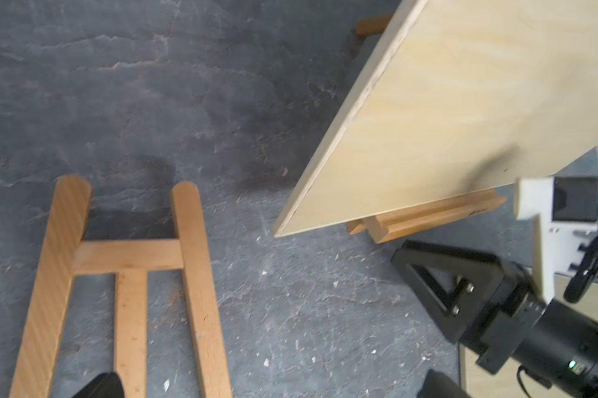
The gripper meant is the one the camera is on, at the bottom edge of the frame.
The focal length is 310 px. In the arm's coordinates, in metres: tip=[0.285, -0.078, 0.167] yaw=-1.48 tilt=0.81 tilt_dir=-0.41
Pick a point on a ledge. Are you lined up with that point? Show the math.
Ledge: at (428, 218)
Going straight down, the gripper lands at: (174, 331)
Offset right in the picture ≈ 0.208 m
Offset up in the picture ≈ 0.088 m
Picture right, in the arm's axes = (cos(yaw), sin(yaw)) = (cos(-1.48), sin(-1.48)) = (0.091, -0.996)
Picture up, in the arm's axes = (-sin(yaw), cos(yaw)) = (0.996, 0.091)
Move = offset right * picture right + offset up * picture up = 0.208 * (0.091, -0.996) + 0.088 * (0.996, 0.091) = (0.107, -0.199) m
Target = tip + move = (0.285, -0.078) + (0.107, -0.199) = (0.392, -0.277) m
Length of the move = sqrt(0.107^2 + (-0.199)^2) = 0.226 m
Lined up (within 0.02 m)? 0.226 >= 0.02, so no
